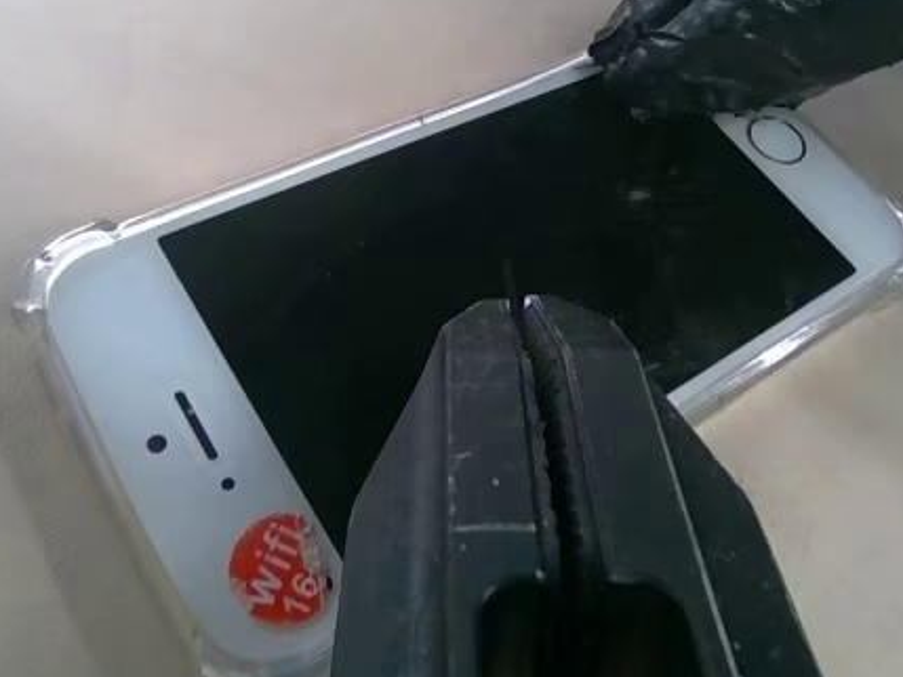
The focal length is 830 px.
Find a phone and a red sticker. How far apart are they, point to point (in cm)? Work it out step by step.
Phone: at (234, 339), depth ~ 10.5 cm
Red sticker: at (276, 575), depth ~ 9.0 cm
Gap across the image ~ 2.6 cm
Depth gap = 10.5 - 9.0 = 1.5 cm
Total distance = sqrt(gap across the image**2 + depth gap**2) = sqrt(2.6**2 + 1.5**2) = 3.0 cm
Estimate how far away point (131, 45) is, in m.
0.133
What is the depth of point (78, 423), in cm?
9.7
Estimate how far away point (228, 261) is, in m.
0.111
